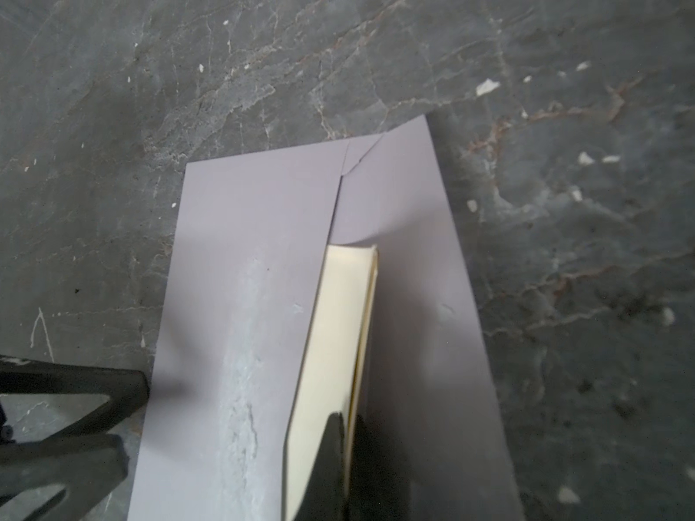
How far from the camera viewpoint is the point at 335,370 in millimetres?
101

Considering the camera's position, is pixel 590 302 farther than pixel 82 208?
No

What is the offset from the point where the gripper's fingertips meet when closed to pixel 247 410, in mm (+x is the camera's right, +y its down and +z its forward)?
(-39, 5, 22)

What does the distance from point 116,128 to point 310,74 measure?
15.0 centimetres

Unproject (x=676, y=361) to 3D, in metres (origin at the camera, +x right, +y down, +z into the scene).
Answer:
(0.079, 0.023, 0.070)

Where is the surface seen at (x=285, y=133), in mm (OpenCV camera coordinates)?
(-28, -54, 132)

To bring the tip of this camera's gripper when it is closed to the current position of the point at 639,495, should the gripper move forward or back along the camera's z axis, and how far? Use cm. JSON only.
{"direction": "back", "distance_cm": 2.5}

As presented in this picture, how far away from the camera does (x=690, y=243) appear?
72 mm

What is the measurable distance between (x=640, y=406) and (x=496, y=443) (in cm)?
3.5

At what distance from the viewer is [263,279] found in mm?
123

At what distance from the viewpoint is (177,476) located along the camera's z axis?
0.413ft

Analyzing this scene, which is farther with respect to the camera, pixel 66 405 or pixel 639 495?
pixel 66 405

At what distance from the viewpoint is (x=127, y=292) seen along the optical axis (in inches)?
6.36

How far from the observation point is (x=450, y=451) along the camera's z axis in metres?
0.086

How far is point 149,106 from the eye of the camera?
181 millimetres

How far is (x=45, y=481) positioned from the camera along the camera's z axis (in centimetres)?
8.9

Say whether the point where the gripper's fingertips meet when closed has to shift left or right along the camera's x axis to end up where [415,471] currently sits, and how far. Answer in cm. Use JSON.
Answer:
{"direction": "right", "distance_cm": 2.2}

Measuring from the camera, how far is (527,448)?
0.259ft

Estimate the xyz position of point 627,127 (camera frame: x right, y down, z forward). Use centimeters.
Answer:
(7.7, -3.4, 8.1)

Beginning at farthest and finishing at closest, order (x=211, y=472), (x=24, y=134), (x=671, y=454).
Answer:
1. (x=24, y=134)
2. (x=211, y=472)
3. (x=671, y=454)

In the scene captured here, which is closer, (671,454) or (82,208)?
(671,454)

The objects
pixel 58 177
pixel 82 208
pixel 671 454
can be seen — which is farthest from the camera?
pixel 58 177

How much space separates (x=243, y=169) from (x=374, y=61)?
0.239 ft

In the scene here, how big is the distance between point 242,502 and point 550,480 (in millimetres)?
104

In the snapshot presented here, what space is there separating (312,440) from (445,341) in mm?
56

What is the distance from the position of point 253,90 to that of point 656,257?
0.164 m

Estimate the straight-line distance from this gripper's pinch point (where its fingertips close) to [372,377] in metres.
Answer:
0.017
